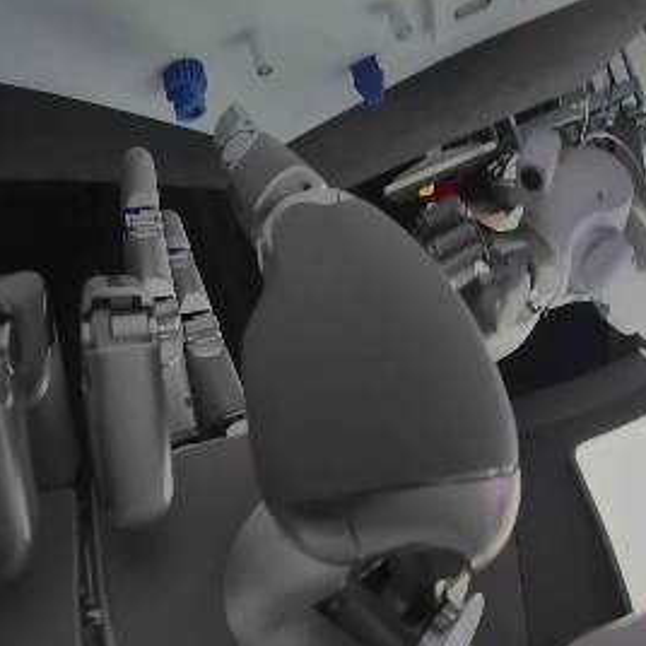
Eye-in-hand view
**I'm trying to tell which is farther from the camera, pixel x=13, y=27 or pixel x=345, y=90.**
pixel x=345, y=90

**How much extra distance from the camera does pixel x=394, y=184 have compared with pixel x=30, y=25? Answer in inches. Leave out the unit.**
65.3

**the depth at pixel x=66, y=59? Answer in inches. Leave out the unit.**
3.2

